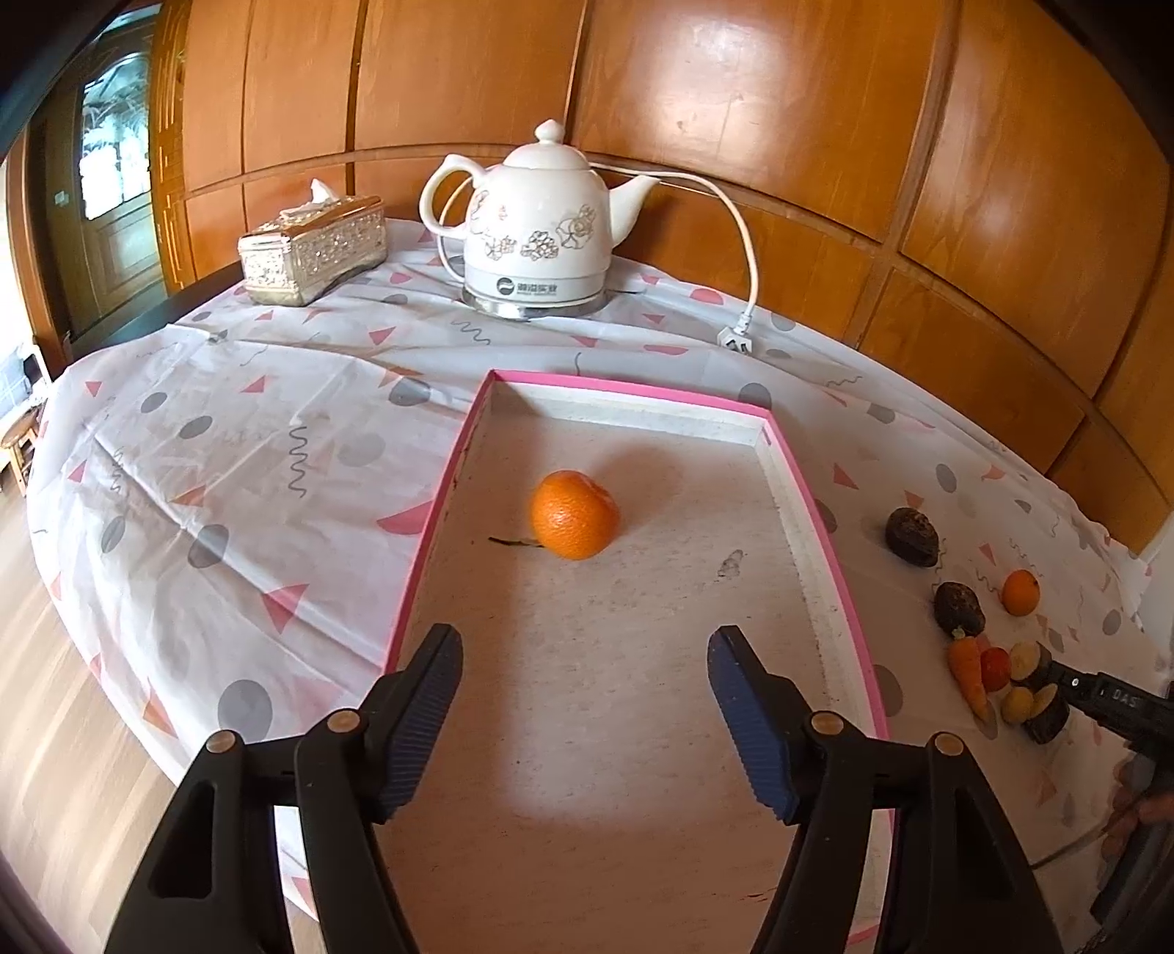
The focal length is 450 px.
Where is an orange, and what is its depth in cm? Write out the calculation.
Location: (572, 511)
Edges: (535, 489), (609, 543)
Size in the image = sqrt((609 - 535)**2 + (543 - 489)**2) = 92 px
True size ~ 3.9 cm
Distance = focal length * true size / size in the image = 450 * 3.9 / 92 = 19.1 cm
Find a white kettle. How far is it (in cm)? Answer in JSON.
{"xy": [540, 230], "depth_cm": 33.0}
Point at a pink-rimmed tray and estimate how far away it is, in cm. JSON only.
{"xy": [585, 809], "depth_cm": 13.3}
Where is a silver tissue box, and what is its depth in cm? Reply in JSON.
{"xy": [328, 240], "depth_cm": 37.7}
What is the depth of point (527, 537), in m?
0.21
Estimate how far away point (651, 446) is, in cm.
27.2
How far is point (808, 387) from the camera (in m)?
0.33
